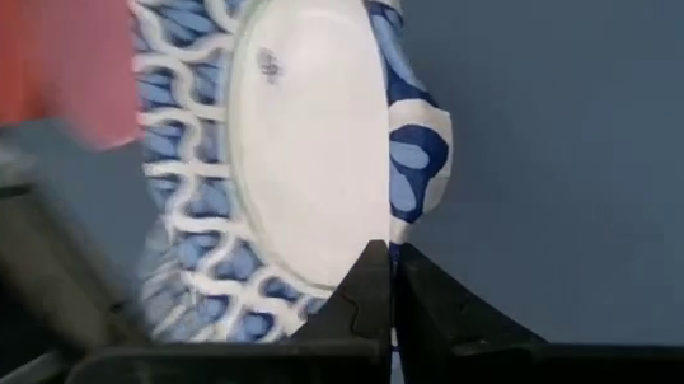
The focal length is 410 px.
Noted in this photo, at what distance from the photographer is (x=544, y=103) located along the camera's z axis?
211mm

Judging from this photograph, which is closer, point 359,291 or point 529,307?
point 359,291

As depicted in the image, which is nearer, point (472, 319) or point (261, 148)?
point (472, 319)

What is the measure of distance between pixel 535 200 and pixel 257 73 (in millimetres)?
158

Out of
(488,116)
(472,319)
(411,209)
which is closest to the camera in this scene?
(472,319)

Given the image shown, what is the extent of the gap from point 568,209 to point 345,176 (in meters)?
0.133

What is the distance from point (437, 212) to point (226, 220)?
126 mm

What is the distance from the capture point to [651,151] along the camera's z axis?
190mm

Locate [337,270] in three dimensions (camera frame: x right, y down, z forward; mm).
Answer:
(-2, 30, 160)

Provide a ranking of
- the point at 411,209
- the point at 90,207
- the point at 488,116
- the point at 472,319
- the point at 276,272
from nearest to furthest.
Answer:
1. the point at 472,319
2. the point at 411,209
3. the point at 276,272
4. the point at 488,116
5. the point at 90,207

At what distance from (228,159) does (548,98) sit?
16.5cm

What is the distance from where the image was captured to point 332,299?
73 millimetres

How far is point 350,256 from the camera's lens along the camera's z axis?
15.4 centimetres

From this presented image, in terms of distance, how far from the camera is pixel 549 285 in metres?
0.222

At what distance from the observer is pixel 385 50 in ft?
0.323

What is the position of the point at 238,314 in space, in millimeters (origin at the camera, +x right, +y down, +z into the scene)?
(-45, 53, 178)

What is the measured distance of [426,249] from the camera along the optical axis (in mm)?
258

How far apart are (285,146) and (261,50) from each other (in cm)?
4.3

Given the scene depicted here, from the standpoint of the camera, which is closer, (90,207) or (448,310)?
(448,310)

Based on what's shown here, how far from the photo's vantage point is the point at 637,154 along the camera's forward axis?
0.193 metres

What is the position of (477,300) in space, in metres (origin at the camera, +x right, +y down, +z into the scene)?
(0.024, 0.019, 0.072)

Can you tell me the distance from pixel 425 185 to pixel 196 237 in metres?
0.130

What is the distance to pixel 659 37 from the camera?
0.597ft
